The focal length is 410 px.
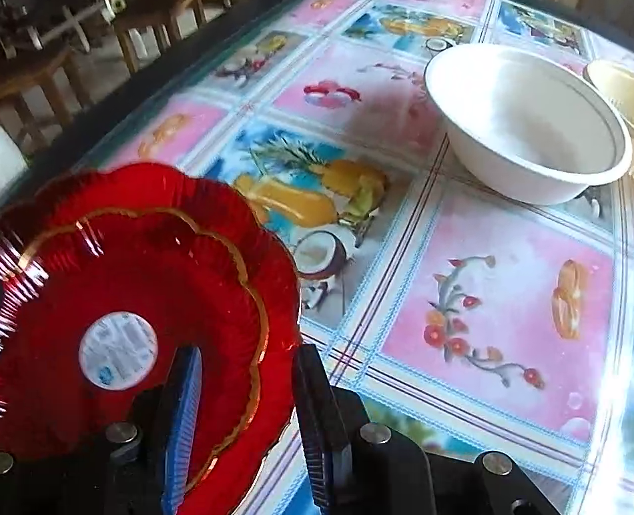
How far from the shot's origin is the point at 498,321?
0.202 metres

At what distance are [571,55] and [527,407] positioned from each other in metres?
0.423

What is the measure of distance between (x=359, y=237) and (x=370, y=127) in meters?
0.101

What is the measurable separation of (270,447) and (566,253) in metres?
0.208

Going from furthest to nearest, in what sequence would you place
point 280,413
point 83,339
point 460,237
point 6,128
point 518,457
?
point 6,128, point 460,237, point 83,339, point 518,457, point 280,413

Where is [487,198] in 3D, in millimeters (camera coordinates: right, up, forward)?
(112, 37, 250)

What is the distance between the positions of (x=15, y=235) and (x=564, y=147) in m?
0.376

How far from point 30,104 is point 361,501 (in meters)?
1.898

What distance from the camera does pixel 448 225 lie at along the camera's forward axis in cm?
23.9

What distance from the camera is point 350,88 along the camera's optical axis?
1.044 feet

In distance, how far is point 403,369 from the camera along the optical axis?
190 mm

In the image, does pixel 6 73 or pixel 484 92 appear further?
pixel 6 73

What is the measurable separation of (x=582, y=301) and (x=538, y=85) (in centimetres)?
16.7

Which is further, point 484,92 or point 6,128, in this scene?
point 6,128

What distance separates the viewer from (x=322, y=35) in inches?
14.77

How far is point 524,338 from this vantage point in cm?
19.7

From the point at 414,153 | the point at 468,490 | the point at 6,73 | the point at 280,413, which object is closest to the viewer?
the point at 468,490

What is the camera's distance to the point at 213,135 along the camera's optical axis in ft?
0.928

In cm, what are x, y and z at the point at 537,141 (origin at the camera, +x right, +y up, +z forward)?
(17.8, 8.9, 28.4)

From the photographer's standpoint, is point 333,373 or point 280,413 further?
point 333,373

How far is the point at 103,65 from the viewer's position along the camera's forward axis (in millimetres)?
1851

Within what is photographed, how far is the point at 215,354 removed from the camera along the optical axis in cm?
18.7

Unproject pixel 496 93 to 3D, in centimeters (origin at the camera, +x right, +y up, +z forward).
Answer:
(14.2, 12.3, 27.8)
